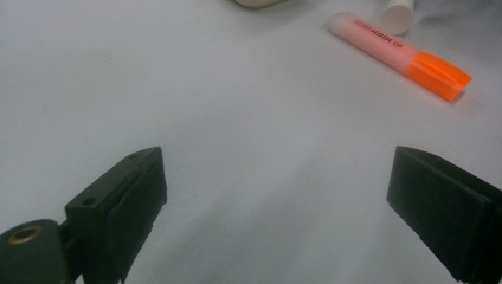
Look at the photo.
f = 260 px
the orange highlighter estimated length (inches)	4.6
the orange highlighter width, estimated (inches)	0.8
